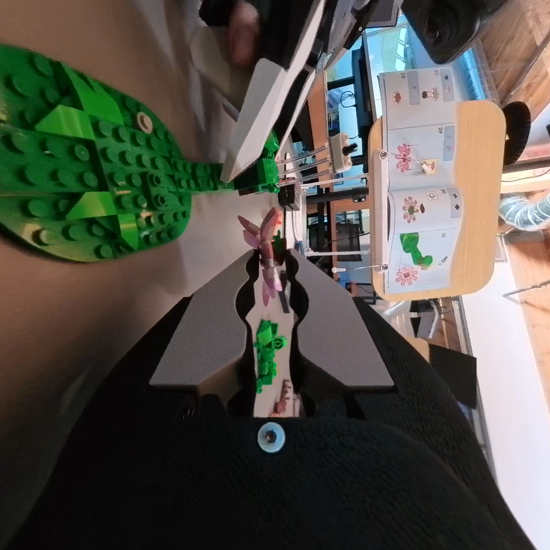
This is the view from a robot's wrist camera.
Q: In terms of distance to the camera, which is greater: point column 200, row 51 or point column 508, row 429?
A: Point column 508, row 429.
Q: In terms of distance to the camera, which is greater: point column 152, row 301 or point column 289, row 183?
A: Point column 289, row 183.
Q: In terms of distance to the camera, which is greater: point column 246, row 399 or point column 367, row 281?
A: Point column 367, row 281.
